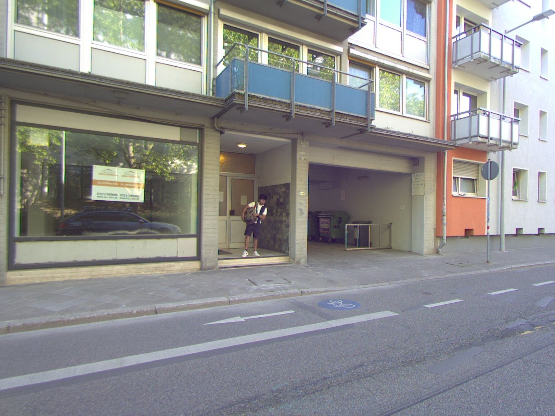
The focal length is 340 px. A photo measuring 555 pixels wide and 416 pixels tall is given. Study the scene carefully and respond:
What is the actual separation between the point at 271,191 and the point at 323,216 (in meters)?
5.56

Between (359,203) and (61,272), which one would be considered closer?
(61,272)

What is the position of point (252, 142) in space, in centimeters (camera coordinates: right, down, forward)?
(-75, -188, 1025)

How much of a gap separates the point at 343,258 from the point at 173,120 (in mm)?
5919

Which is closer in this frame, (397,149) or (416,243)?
(397,149)

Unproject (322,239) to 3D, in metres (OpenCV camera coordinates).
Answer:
(2.11, 1.42, 15.76)

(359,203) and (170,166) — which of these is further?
(359,203)

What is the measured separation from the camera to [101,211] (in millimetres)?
19850

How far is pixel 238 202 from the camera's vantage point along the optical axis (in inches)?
445

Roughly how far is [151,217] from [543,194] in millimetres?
18238

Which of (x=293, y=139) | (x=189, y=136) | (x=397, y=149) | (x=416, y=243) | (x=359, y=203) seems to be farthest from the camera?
(x=359, y=203)

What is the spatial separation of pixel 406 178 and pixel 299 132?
17.8 ft

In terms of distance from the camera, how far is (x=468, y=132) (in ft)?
37.5

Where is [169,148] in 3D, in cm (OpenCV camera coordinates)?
(-282, -150, 910)

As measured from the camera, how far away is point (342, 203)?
53.0ft

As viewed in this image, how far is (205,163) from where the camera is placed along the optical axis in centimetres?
826

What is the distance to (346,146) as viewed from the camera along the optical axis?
10921 mm

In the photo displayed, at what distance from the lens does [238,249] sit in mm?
11205

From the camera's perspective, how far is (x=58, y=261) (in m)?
7.03

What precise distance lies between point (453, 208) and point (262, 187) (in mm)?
7164

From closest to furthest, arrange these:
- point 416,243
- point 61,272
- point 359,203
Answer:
point 61,272 < point 416,243 < point 359,203

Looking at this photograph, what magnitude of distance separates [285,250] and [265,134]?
3.17 m

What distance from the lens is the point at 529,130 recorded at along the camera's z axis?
14.9m
